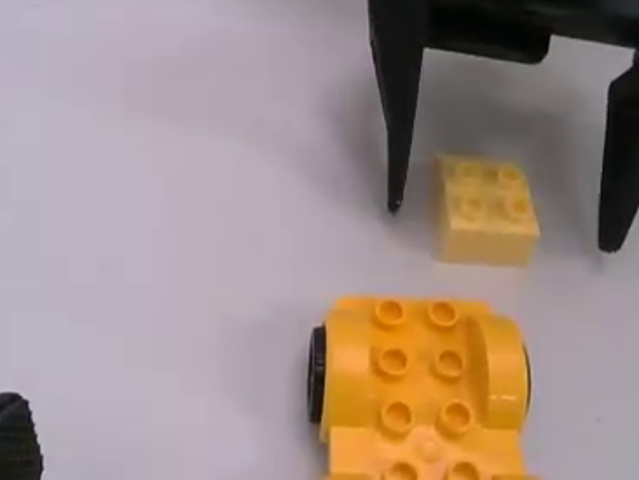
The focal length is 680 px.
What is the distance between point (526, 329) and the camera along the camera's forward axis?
9.13 inches

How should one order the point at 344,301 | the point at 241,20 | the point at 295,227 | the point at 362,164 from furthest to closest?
the point at 241,20 → the point at 362,164 → the point at 295,227 → the point at 344,301

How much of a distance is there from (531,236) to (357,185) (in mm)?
70

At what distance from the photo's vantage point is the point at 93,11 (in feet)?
1.058

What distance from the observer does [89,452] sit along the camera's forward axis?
0.640 feet

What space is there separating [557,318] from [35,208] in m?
0.187

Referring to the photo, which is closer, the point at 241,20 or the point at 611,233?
the point at 611,233

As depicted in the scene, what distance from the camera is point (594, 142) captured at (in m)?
0.297

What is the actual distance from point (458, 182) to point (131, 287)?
0.119 metres

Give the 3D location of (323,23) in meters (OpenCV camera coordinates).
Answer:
(0.002, -0.109, 0.334)

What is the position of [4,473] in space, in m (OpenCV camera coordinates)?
(-0.040, 0.030, 0.092)

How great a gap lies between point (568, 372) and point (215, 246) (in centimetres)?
12.6

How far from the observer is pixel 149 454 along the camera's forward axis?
7.73 inches

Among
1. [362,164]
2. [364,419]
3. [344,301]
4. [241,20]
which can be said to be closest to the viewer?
[364,419]

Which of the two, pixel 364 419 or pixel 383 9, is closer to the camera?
pixel 364 419

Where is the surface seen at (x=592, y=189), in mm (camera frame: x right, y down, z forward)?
(114, -21, 278)

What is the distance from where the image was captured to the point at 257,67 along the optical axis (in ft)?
1.009

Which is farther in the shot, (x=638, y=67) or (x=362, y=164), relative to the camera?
(x=362, y=164)

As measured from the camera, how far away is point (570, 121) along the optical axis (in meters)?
0.305

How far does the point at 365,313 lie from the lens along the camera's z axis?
0.666ft

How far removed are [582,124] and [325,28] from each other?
0.433 feet

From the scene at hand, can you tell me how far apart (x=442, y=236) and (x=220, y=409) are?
9.6cm

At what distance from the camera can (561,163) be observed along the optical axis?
0.286m
